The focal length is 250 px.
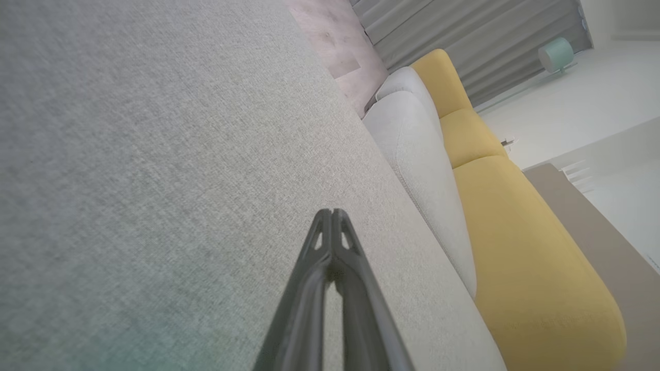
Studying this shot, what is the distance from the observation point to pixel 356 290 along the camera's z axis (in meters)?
0.07

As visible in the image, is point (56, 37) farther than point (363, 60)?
No

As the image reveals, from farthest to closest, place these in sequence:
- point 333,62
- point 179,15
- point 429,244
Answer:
point 333,62, point 429,244, point 179,15

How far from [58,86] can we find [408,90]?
1689mm

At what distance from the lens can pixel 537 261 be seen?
807mm

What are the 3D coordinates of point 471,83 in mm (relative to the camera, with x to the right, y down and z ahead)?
(1790, -1441, 3140)

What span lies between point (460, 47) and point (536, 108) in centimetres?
126.2

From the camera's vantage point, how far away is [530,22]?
2656 millimetres

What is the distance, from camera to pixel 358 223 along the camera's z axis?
0.23 meters

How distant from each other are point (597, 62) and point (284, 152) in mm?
3645

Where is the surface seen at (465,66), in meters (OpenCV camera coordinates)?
(1.673, -1.613, 3.064)

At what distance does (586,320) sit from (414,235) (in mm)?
702

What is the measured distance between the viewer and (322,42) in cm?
158.2

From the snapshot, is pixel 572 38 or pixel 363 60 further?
pixel 572 38

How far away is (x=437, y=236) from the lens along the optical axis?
664 mm

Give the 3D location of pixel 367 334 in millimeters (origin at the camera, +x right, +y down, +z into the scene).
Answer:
(9, 32, 58)

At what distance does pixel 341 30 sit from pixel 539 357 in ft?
7.96

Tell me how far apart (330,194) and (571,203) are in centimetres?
165.7

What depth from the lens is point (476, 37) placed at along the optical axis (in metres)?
2.88

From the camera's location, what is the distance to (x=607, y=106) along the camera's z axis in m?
1.71

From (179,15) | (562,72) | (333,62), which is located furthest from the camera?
(562,72)

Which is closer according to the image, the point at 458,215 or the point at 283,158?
the point at 283,158

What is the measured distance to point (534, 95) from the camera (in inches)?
100.11
